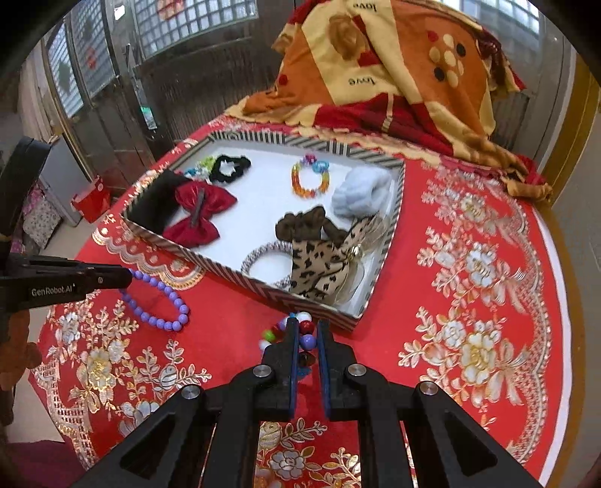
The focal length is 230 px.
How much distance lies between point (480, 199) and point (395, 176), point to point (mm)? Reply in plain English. In the real scene, point (480, 199) and point (395, 176) are separated by 158 mm, point to point.
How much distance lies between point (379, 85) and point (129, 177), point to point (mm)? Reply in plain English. In the real scene, point (379, 85) and point (129, 177) are separated by 1743 mm, point to point.
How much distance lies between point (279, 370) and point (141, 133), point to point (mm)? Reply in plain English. In the real scene, point (279, 370) and point (141, 133) are separated by 1325 mm, point to point.
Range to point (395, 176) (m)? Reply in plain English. Along the camera's viewing axis, point (395, 176) is 0.283 m out.
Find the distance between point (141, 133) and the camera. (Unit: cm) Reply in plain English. The z-distance from the camera to point (141, 133) is 82.8 cm.
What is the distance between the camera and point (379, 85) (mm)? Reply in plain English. Point (379, 85) lies at roughly 362 mm from the camera.
